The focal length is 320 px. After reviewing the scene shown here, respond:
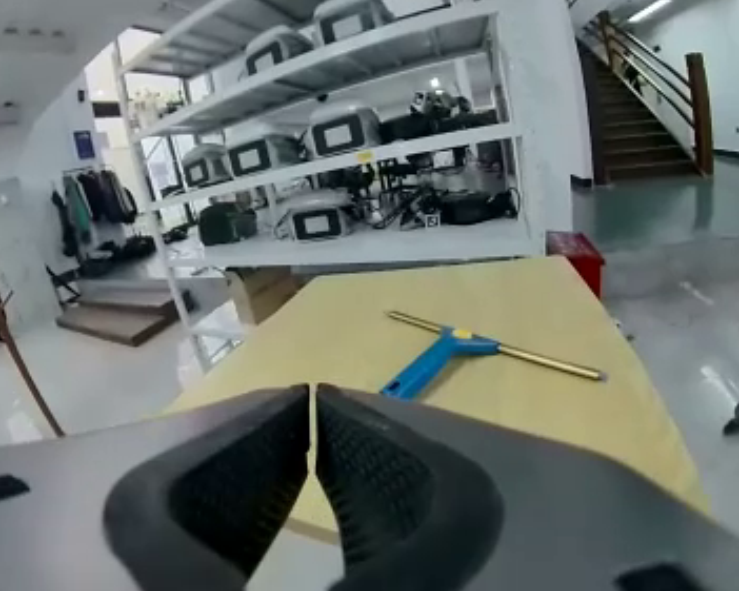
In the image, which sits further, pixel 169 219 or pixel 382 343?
pixel 169 219

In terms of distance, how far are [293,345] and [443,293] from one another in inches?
11.76

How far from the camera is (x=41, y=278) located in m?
2.728

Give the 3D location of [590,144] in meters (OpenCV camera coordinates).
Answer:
(2.368, -1.445, 2.814)

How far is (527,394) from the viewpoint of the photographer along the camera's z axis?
354mm

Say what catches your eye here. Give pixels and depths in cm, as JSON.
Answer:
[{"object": "table", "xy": [592, 394], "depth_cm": 32.3}, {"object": "squeegee", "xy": [428, 367], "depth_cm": 38.9}]

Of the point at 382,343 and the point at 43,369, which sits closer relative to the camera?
the point at 382,343

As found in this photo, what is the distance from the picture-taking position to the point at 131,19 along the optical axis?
1.468 meters

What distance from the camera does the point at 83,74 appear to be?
9.221 feet

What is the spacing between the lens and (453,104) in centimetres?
118.8

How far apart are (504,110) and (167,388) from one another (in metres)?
2.375

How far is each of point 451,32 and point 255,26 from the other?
42.00 inches

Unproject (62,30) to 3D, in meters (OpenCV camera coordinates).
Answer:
(-2.699, -2.265, 1.377)

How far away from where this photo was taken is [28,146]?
2360mm

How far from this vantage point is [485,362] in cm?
41.9

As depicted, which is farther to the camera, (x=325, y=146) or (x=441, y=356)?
(x=325, y=146)

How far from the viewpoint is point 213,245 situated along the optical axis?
1.880m

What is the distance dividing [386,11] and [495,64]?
0.597m
